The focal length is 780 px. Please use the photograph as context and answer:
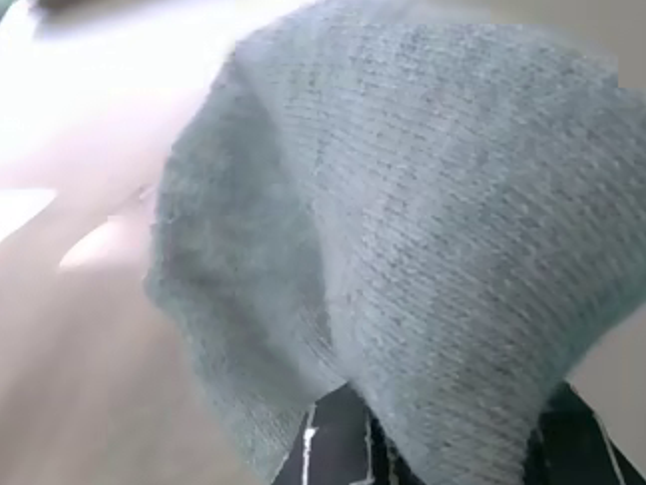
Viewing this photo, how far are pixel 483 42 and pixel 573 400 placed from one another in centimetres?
3.4

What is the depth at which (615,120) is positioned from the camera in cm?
6.6

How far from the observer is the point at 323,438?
66mm

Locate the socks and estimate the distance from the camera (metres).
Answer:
(423, 252), 0.065 metres

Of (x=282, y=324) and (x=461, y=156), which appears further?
(x=282, y=324)

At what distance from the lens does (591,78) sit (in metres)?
0.068

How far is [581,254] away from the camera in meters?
0.064

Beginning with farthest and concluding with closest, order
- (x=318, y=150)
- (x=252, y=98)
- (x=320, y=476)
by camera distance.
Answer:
(x=252, y=98) > (x=318, y=150) > (x=320, y=476)

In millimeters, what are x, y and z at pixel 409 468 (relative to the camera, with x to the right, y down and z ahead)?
(7, 19, 65)

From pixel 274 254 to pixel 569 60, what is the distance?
58 millimetres

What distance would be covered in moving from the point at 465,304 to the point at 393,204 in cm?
1.2

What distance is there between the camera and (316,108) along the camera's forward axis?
8.8 centimetres

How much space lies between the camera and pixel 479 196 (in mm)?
64

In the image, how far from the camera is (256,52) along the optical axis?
10.6cm

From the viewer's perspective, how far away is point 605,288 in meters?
0.065

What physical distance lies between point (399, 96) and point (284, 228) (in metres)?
0.042

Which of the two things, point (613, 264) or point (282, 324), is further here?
point (282, 324)

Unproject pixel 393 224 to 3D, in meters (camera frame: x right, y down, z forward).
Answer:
(0.006, -0.001, 0.069)
